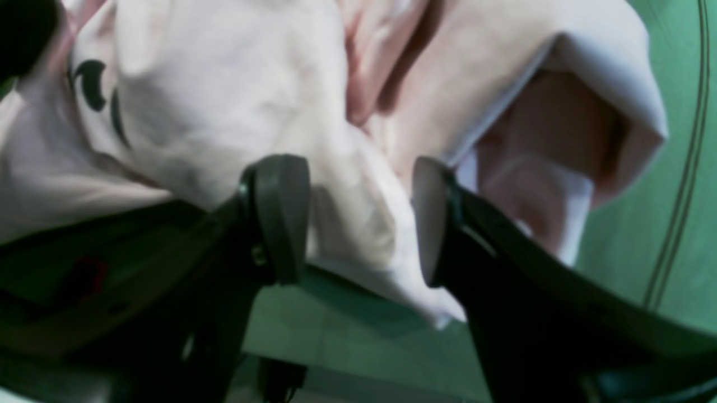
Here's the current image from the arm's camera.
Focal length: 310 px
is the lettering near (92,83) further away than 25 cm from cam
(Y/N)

N

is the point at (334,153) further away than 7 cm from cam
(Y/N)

Y

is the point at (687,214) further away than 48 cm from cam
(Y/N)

N

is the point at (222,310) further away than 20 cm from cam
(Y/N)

N

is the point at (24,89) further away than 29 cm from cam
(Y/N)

N

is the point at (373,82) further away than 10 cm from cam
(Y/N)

Y

